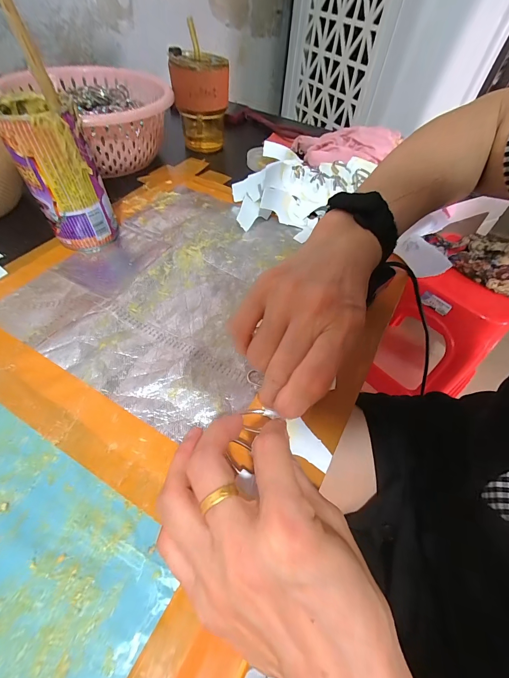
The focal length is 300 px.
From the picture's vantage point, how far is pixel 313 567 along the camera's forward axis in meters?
0.118

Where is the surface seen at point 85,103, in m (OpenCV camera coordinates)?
(-0.249, -0.347, 0.436)

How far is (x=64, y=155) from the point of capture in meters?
0.252

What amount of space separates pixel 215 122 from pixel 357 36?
354 mm

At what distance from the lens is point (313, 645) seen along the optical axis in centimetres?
11.8

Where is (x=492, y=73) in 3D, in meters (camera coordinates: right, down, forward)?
(0.501, -0.560, 0.624)

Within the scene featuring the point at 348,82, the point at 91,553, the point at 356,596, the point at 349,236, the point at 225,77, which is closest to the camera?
the point at 356,596

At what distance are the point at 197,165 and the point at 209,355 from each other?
0.346 meters

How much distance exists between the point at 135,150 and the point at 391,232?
1.172ft

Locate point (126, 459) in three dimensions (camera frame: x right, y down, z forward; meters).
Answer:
(-0.083, 0.078, 0.191)

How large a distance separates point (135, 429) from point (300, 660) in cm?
14.8

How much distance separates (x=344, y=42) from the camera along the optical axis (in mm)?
584

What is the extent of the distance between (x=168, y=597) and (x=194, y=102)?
1.751ft

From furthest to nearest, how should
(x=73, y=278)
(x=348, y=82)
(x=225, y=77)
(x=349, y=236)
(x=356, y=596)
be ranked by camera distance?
(x=348, y=82), (x=225, y=77), (x=73, y=278), (x=349, y=236), (x=356, y=596)

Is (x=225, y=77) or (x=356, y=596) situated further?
(x=225, y=77)

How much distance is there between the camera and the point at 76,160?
0.260 metres

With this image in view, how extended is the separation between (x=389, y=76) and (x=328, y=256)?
773mm

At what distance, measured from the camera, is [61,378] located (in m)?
0.221

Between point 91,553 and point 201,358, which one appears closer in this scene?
point 91,553

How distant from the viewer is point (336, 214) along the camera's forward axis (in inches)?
8.80

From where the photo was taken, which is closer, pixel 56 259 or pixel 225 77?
pixel 56 259

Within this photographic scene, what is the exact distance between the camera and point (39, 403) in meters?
0.211

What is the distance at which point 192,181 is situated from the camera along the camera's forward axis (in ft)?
1.394
